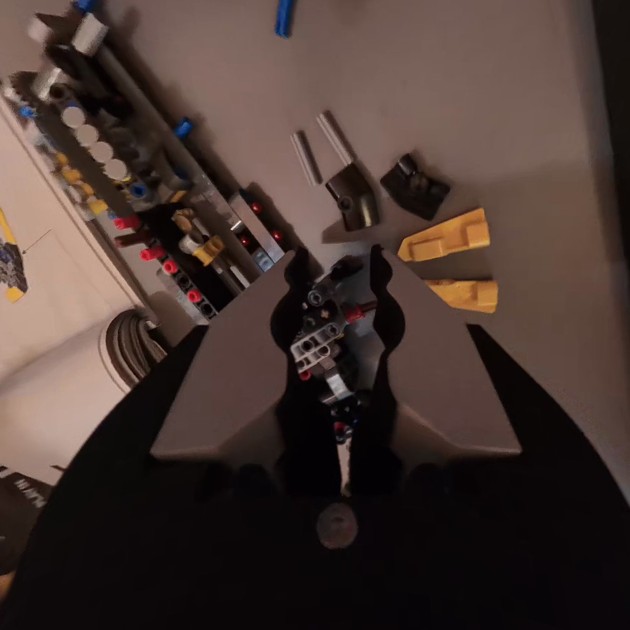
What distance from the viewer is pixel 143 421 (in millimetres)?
74

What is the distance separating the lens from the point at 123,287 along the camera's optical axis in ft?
0.69

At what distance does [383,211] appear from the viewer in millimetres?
144

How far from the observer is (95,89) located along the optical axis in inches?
5.87

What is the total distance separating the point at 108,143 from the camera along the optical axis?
136 millimetres

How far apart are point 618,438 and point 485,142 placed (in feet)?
0.49

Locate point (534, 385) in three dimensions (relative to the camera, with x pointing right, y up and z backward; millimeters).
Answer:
(51, -16, -74)

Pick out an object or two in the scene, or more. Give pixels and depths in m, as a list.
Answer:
- dark connector [351,201]: 0.140 m
- grey table [418,43]: 0.115 m

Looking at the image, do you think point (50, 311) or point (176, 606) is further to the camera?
point (50, 311)

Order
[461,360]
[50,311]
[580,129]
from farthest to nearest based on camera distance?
[50,311], [580,129], [461,360]

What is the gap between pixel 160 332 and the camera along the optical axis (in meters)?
0.22

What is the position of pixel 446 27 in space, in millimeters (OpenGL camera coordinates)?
(48, 103, -110)

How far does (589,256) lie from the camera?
0.12m

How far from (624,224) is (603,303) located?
34 mm

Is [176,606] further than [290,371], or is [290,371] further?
[290,371]

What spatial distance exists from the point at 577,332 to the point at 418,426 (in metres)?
0.12

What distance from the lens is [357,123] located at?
0.13 metres

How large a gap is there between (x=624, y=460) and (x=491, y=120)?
169mm
